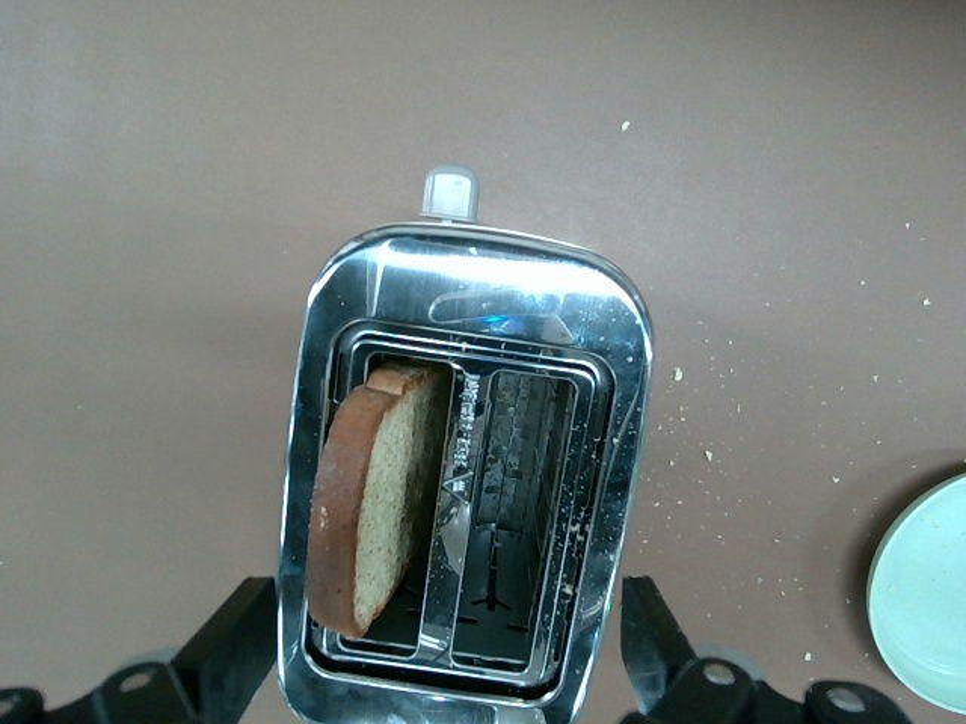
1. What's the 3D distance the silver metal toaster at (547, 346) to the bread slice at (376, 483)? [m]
Approximately 0.086 metres
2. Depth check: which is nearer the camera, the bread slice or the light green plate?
The bread slice
